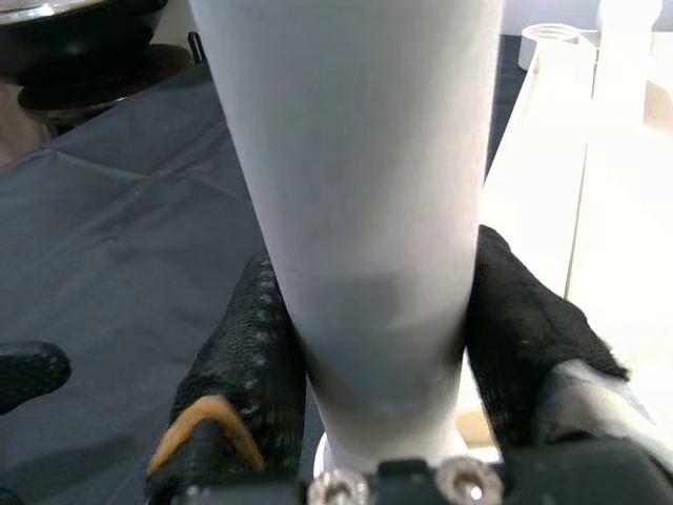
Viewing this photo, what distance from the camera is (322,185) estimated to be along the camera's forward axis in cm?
5.2

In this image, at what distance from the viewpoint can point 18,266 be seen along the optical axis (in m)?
0.237

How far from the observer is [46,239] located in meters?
0.254

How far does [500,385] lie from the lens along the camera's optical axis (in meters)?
0.065

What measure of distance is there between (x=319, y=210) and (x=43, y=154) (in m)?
0.367

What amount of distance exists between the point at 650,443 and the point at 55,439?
0.678 ft

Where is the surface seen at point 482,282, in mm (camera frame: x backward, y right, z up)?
(-72, 25, -6)

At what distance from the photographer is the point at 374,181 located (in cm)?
5.1

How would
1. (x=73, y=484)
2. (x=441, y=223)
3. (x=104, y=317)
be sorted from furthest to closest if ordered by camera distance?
(x=104, y=317)
(x=73, y=484)
(x=441, y=223)

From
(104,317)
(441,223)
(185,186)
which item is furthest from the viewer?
(185,186)

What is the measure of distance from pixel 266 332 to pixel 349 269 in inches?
0.69

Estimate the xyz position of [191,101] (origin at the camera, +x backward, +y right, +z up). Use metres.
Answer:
(-0.400, -0.136, 0.138)

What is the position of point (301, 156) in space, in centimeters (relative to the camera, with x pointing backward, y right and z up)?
(-5.1, -0.4, 1.1)

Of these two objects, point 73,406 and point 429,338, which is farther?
point 73,406

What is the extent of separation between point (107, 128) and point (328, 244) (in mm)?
373

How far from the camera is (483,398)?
0.246 ft

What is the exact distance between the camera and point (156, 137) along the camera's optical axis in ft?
1.135

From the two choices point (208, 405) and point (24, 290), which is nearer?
point (208, 405)

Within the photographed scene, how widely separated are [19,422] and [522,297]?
21.1cm

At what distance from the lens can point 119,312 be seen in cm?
21.9

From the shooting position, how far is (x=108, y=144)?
0.339 meters

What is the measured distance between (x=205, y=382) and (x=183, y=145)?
0.312 m
